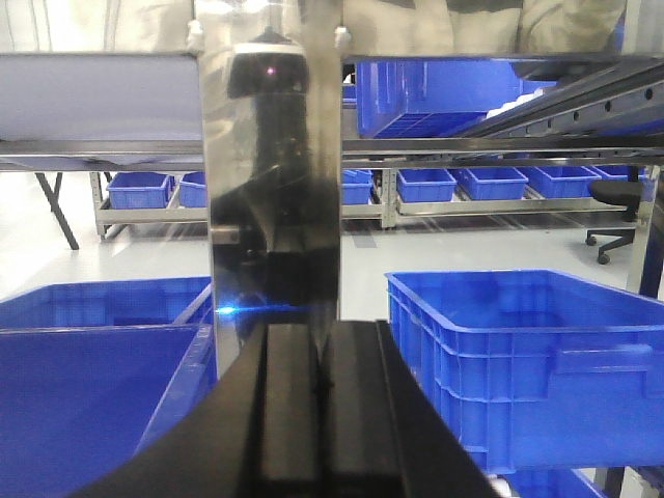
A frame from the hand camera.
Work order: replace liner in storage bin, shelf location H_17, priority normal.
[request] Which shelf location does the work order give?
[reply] The work order gives shelf location H_17.
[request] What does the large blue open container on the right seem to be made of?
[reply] Blue plastic
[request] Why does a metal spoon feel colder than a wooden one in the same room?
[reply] Metal conducts heat away from your hand faster than wood does.
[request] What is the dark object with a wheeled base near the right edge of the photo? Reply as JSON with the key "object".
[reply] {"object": "office chair"}
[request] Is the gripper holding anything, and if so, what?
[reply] Nothing that can be seen
[request] How far off is the spot at pixel [106, 399] from the spot near [272, 196] (m)?
[reply] Just about 0.414m.
